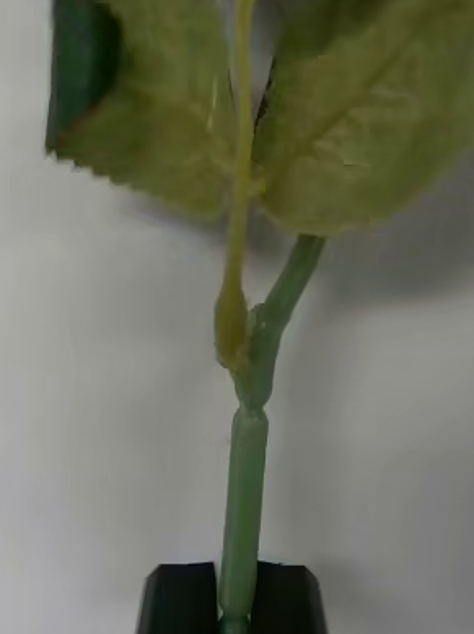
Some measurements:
Question: Could you work out the distance between point 339,290 and point 38,90 in centimetres?
Answer: 6.6 cm

Question: Could you work out the distance between point 272,517 and point 162,212 in centimetres?
Answer: 5.9 cm

Question: Could you work out the distance between point 96,559 and point 62,307 in centimetres?
Answer: 4.8 cm

Question: In this picture, how far from the camera is point 272,517 in centimetres?
Answer: 11.9 cm

Question: How much distance separates the camera from point 38,90 in centimetres?
Answer: 11.5 cm

Question: What's the z-distance of point 162,212 from the camera in centimetres?
Answer: 11.5 cm

